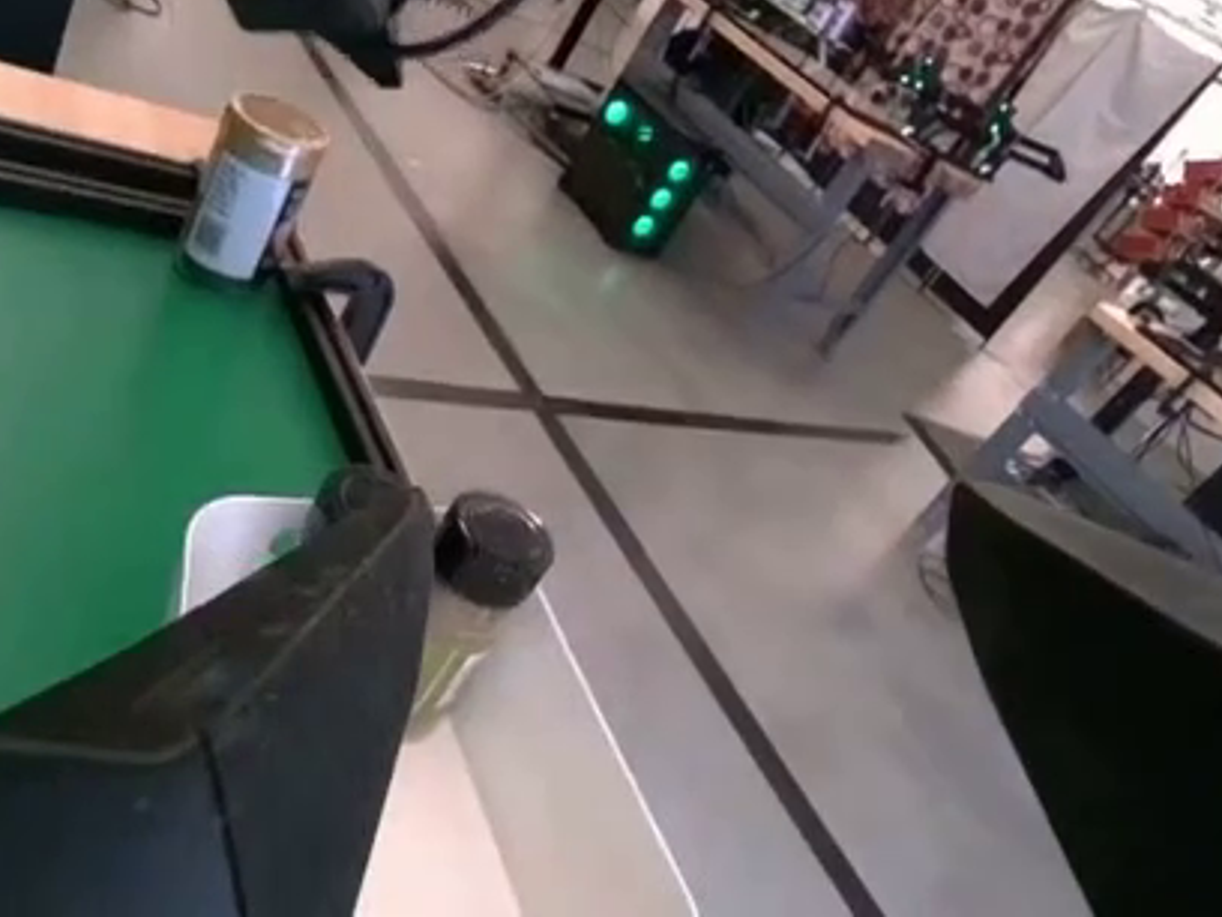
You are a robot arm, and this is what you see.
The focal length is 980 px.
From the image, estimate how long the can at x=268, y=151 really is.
Approx. 11.1 centimeters.
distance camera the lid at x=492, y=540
Approx. 36.3 centimeters.
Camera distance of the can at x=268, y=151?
Approx. 55.1 centimeters.
